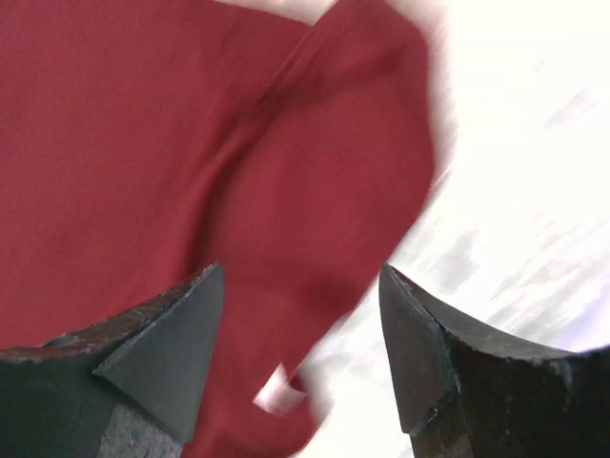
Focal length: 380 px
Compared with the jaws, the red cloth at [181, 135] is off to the left.
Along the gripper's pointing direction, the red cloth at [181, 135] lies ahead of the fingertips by 137 millimeters.
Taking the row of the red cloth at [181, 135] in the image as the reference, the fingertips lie below it.
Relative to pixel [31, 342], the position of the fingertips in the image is higher.
